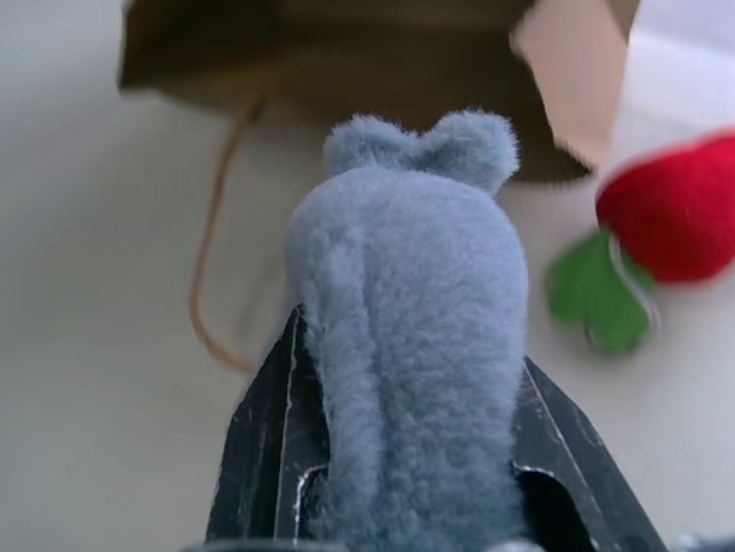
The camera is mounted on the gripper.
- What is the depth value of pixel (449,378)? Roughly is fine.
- 6 centimetres
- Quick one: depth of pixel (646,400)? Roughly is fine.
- 18 centimetres
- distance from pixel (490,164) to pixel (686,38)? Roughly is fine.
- 22 centimetres
